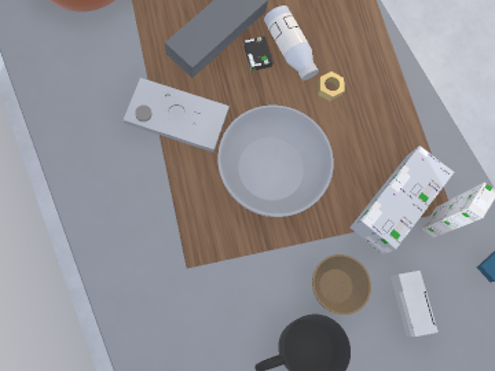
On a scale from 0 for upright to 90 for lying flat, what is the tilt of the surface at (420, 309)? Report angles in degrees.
90 deg.
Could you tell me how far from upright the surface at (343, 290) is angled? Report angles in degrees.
89 deg.
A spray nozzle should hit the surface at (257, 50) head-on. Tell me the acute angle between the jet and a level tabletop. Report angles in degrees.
90 deg.
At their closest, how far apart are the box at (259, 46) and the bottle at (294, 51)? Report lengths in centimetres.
1.1cm.
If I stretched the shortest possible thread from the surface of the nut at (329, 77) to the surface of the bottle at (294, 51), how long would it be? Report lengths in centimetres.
0.9cm.
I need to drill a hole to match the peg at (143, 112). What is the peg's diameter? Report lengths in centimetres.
2.6cm.
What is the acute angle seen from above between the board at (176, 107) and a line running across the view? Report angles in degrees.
17 deg.
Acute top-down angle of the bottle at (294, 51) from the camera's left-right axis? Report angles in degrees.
64 deg.
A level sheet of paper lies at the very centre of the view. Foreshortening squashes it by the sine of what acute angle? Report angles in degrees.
75 deg.
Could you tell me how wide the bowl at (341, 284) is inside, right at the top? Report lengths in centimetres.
7.7cm.
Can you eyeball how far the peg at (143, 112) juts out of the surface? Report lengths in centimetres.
0.6cm.
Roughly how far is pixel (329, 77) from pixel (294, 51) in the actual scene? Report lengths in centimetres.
7.1cm.
